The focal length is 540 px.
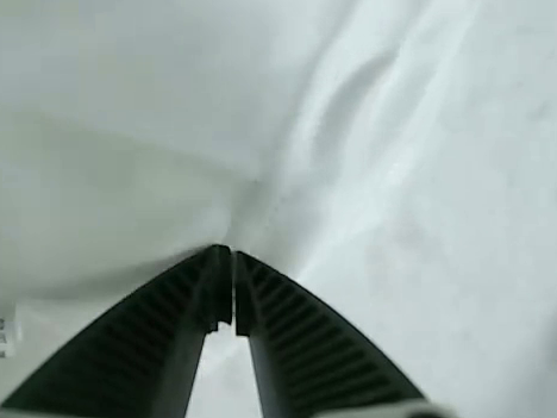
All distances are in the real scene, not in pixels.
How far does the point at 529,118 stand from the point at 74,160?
0.129 metres

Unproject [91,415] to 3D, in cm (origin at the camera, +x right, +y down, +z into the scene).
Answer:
(-2.8, 3.1, 8.1)

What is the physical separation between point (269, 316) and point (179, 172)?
0.190ft

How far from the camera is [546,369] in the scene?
16.9 centimetres

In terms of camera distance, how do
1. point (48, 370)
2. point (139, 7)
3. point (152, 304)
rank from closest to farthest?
point (48, 370)
point (152, 304)
point (139, 7)

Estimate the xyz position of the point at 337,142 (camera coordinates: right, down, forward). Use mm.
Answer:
(17, -19, 152)

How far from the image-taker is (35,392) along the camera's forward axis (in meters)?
0.085

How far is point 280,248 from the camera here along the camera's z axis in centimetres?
15.5

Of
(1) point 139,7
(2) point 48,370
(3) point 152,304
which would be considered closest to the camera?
(2) point 48,370

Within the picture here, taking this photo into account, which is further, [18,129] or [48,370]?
[18,129]

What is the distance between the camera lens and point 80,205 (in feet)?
0.486

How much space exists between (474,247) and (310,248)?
0.160ft

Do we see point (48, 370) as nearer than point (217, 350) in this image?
Yes

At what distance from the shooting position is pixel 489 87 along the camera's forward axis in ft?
0.505

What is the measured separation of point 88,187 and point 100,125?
1.8cm

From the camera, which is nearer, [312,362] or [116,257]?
[312,362]

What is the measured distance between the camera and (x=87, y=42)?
0.465 feet

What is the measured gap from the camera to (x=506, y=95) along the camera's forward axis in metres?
0.155

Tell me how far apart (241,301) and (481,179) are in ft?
0.268

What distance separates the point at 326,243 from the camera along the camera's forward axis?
0.157 m

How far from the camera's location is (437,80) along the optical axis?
0.152 metres

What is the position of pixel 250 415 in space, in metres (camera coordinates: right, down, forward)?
(-0.008, 0.061, 0.163)

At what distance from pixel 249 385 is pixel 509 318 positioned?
8.1cm
